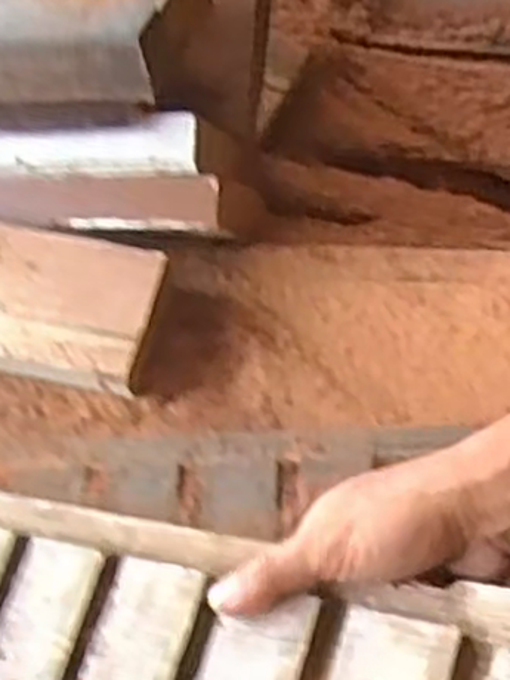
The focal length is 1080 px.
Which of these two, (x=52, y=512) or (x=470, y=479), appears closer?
(x=470, y=479)

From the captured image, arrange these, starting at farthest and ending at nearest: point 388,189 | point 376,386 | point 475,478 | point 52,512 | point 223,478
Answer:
point 388,189 → point 376,386 → point 223,478 → point 52,512 → point 475,478

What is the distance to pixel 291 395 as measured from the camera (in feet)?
2.642

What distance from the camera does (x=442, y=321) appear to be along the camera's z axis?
2.779ft

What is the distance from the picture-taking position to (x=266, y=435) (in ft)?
2.518

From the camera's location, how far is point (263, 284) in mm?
876

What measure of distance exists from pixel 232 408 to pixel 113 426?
0.094 meters

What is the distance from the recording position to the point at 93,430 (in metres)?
0.825

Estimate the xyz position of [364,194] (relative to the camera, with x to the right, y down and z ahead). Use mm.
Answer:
(100, -131, 1005)

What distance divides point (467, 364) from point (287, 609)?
0.398 meters

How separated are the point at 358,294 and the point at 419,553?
0.414m

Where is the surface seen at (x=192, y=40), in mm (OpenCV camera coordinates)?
(-51, -243, 913)

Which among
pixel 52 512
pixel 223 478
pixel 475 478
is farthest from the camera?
pixel 223 478

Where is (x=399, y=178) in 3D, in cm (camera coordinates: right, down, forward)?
(13.3, -14.7, 101.6)

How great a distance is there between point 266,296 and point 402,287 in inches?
4.26

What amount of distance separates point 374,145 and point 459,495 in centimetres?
61.7

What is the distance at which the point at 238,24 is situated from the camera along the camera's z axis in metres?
0.918

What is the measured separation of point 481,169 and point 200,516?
1.535 feet

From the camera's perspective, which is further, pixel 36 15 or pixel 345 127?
pixel 345 127

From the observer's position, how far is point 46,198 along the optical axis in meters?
0.906

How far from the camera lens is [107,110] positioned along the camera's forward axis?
832 mm

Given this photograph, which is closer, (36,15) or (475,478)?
(475,478)

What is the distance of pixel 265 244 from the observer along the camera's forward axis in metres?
0.914
